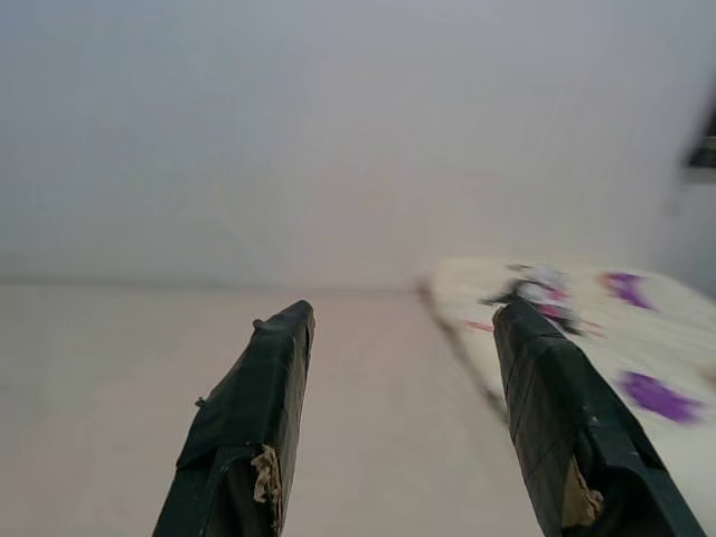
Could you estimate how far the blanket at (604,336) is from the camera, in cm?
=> roughly 85.8 cm
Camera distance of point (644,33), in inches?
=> roughly 33.9 in
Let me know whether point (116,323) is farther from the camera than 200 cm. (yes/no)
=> no
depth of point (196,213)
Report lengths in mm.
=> roughly 889 mm
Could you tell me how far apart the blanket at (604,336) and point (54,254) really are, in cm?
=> roughly 107.2 cm
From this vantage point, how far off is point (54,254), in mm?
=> roughly 889 mm
